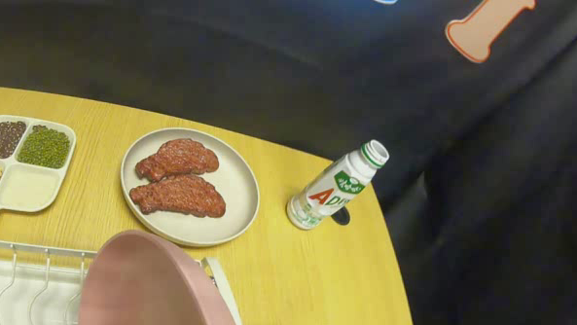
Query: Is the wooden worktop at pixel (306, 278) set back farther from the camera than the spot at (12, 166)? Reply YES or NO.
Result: YES
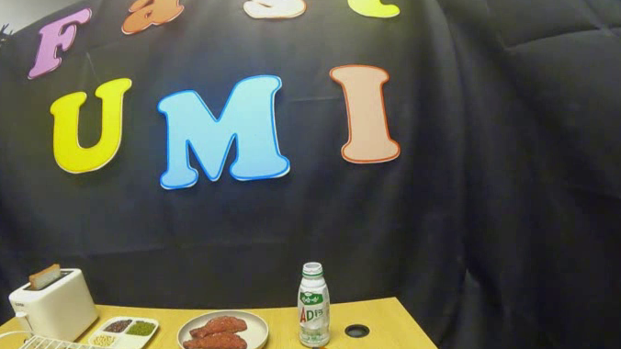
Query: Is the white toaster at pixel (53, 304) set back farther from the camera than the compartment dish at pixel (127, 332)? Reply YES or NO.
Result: NO
